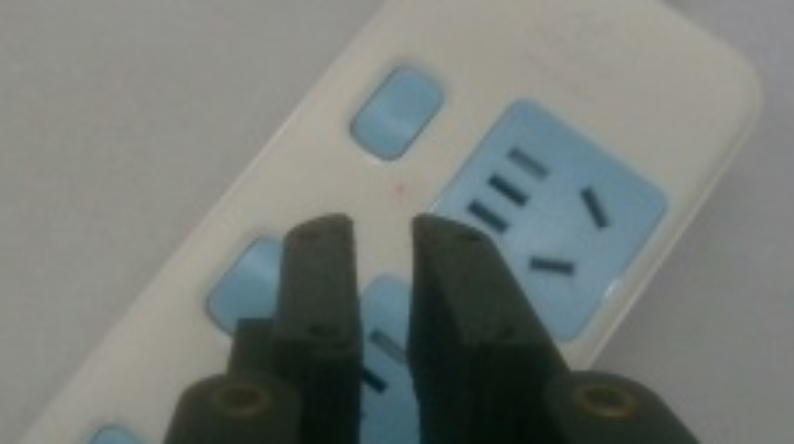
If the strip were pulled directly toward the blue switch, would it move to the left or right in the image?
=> Left
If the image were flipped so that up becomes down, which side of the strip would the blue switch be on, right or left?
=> Left
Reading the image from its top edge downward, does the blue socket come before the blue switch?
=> No
